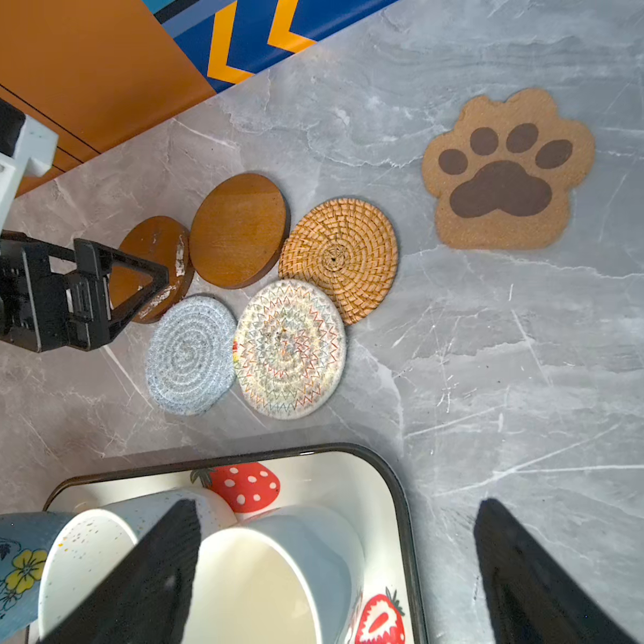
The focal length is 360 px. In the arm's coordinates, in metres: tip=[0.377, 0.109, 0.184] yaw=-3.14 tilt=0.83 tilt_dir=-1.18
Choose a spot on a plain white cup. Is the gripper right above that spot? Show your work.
Plain white cup: pixel (98, 538)
Going straight down, the gripper lands at: (433, 459)
Gap right in the image ≈ -0.211 m
Gap up in the image ≈ -0.047 m
Image right, in the arm's axes = (cos(yaw), sin(yaw)) = (cos(-3.14), sin(-3.14)) = (-1.000, -0.002)
Image up, in the arm's axes = (-sin(yaw), cos(yaw)) = (0.002, -1.000)
Move = gap right × image right + gap up × image up = -0.211 × (-1.000, -0.002) + (-0.047) × (0.002, -1.000) = (0.211, 0.047) m
Target = tip + move = (0.377, 0.109) + (0.211, 0.047) = (0.588, 0.156) m
Length of the move = √(0.211² + 0.047²) = 0.216 m
Lined up (within 0.02 m)? 0.216 ≥ 0.02, so no
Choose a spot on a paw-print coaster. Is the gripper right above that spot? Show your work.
Paw-print coaster: pixel (502, 168)
Going straight down, the gripper lands at: (433, 459)
Gap right in the image ≈ 0.065 m
Gap up in the image ≈ 0.193 m
Image right, in the arm's axes = (cos(yaw), sin(yaw)) = (cos(-3.14), sin(-3.14)) = (-1.000, -0.002)
Image up, in the arm's axes = (-sin(yaw), cos(yaw)) = (0.002, -1.000)
Move = gap right × image right + gap up × image up = 0.065 × (-1.000, -0.002) + 0.193 × (0.002, -1.000) = (-0.065, -0.193) m
Target = tip + move = (0.377, 0.109) + (-0.065, -0.193) = (0.312, -0.084) m
Length of the move = √((-0.065)² + (-0.193)²) = 0.204 m
Lined up (within 0.02 m)? 0.204 ≥ 0.02, so no
